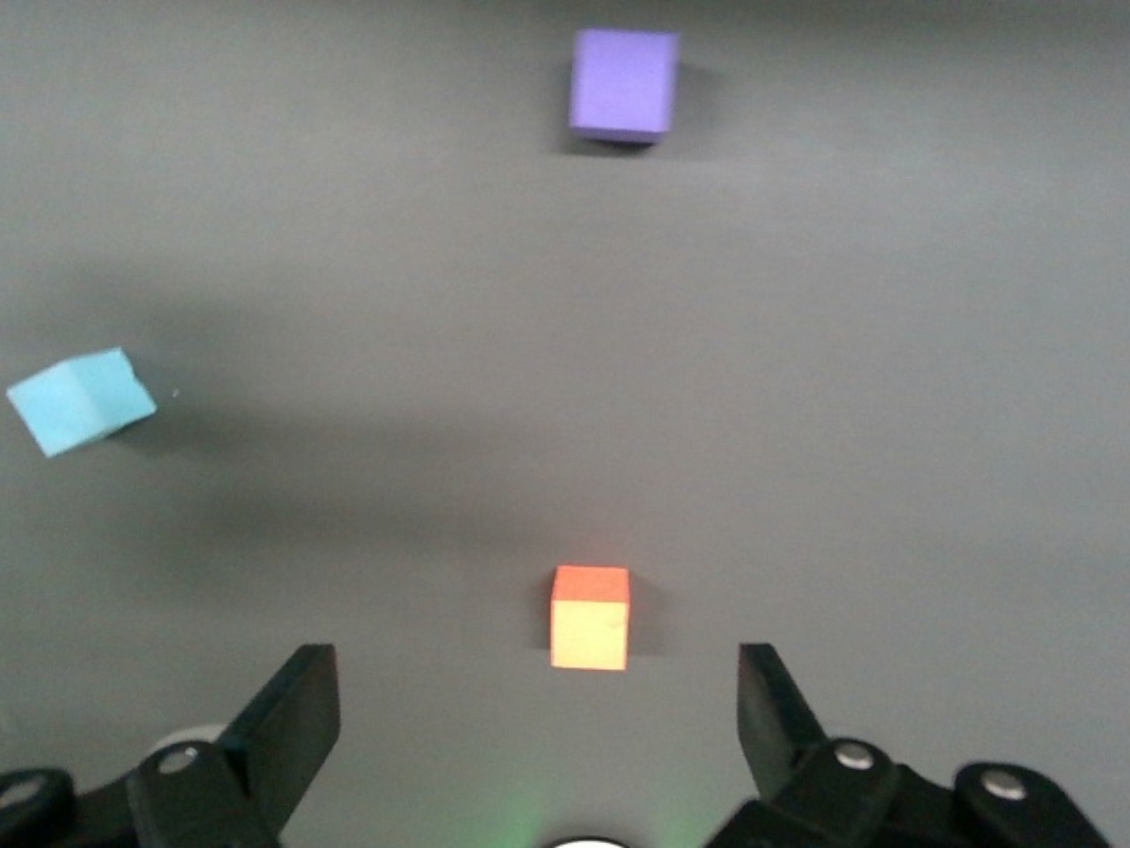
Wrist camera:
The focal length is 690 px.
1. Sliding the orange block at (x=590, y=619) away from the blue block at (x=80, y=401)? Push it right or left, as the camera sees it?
Right
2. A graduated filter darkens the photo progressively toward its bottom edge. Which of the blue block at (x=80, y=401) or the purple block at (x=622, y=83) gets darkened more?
The blue block
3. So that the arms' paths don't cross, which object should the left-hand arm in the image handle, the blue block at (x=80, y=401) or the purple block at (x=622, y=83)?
The blue block
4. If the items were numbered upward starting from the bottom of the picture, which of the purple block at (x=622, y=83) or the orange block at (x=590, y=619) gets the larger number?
The purple block
